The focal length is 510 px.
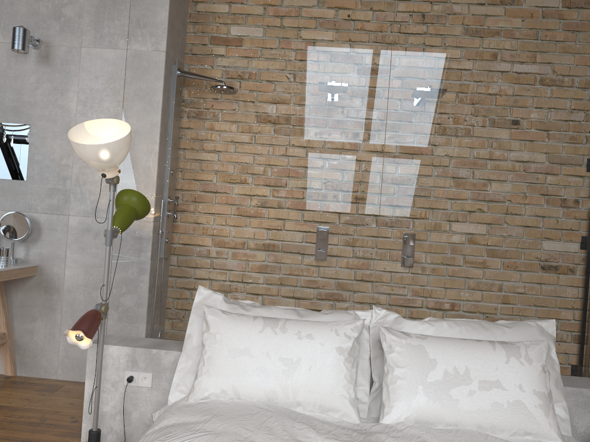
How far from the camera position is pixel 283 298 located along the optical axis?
2.70 meters

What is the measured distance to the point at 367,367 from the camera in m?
2.33

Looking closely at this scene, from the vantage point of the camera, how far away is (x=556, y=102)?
2610 mm

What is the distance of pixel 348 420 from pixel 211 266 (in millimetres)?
1091

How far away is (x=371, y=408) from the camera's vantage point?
2.22 meters

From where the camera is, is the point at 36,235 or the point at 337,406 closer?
the point at 337,406

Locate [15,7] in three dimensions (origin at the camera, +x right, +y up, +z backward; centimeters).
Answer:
(-188, 144, -344)

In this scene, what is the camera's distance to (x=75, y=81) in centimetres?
342

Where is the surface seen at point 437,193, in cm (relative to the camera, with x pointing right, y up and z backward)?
(74, 14, -265)

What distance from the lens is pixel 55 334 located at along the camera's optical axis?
342 centimetres

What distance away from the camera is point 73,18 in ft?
11.2

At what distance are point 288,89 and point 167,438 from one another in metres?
1.76

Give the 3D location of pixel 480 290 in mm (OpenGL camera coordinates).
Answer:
(957, -357, -2631)

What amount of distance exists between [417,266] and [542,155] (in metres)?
0.85

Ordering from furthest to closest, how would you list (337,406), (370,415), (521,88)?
(521,88) > (370,415) > (337,406)

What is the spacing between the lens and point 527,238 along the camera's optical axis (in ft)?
8.59

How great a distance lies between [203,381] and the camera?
209 centimetres

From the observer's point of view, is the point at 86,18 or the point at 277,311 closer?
the point at 277,311

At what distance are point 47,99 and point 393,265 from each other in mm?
2531

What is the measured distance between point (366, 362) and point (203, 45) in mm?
1823

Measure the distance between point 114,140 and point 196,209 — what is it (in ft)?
1.87

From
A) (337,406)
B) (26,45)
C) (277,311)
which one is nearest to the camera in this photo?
(337,406)
